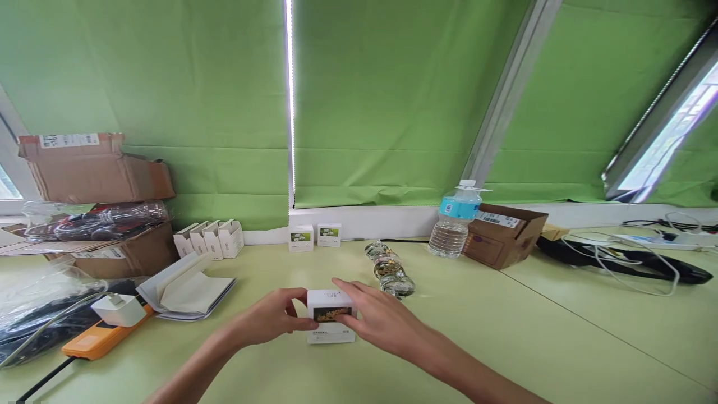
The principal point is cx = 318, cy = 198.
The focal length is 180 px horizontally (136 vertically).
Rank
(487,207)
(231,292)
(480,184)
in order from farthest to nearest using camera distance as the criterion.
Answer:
(480,184), (487,207), (231,292)

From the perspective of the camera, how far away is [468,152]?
26.47 inches

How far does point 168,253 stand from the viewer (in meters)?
0.500

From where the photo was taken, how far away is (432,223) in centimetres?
66.1

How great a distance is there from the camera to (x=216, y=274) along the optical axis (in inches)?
18.21

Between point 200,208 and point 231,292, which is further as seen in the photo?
point 200,208

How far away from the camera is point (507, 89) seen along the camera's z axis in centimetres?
54.5

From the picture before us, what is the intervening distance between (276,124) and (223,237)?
452 millimetres

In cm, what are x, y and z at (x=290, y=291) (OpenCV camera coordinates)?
(-4.7, 20.5, 29.1)

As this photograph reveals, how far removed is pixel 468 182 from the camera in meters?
0.480

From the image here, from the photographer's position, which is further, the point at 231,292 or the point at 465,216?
the point at 465,216

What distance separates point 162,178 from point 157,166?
4.6cm

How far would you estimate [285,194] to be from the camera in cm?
56.6

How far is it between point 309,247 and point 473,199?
0.509m

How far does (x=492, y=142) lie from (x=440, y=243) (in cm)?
51.5

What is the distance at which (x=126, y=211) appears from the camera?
0.446 meters

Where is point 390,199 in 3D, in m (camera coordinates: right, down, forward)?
(0.294, 0.006, 0.726)

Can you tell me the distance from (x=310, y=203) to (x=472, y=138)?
2.217 feet

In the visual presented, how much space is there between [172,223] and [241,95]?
53.5cm

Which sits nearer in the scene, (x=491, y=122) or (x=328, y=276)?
(x=328, y=276)

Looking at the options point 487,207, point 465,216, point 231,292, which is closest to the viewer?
point 231,292

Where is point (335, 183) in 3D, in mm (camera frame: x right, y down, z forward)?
(64, -77, 674)

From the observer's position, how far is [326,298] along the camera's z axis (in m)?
0.287
